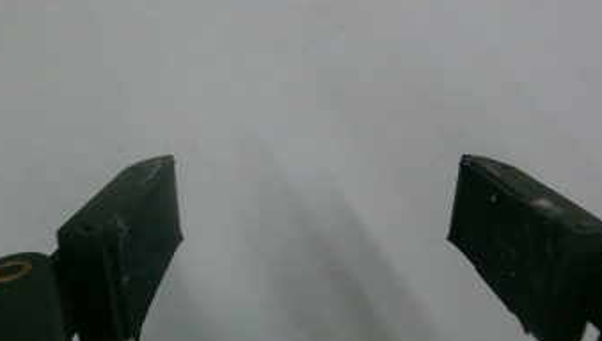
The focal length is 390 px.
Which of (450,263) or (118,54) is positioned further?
(118,54)

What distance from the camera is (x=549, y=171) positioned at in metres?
0.162

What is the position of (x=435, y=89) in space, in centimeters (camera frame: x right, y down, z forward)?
(6.0, -3.6, 17.2)

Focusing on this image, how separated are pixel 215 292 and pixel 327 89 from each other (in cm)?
9.4

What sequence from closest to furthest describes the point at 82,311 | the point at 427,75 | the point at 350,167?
1. the point at 82,311
2. the point at 350,167
3. the point at 427,75

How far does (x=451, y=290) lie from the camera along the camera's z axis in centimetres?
14.0

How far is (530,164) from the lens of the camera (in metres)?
0.162

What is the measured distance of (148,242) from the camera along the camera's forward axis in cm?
8.0

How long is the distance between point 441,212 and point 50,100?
16.4cm

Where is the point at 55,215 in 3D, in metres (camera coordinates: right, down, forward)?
(-0.089, 0.016, 0.138)

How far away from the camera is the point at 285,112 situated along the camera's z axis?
0.530 feet

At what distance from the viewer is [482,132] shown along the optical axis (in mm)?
166

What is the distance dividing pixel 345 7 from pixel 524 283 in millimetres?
150

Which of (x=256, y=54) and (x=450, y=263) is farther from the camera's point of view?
(x=256, y=54)

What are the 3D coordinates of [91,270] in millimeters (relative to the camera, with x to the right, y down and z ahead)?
(-36, 17, 65)

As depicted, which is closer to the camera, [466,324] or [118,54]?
[466,324]

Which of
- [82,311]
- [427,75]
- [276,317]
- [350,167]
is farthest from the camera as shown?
[427,75]

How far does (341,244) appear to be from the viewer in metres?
0.143

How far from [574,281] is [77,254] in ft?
0.285

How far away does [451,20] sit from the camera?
0.188 meters

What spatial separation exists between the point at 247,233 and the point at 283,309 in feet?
0.097

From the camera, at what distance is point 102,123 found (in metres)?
0.153

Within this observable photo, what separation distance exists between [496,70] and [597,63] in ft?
0.172
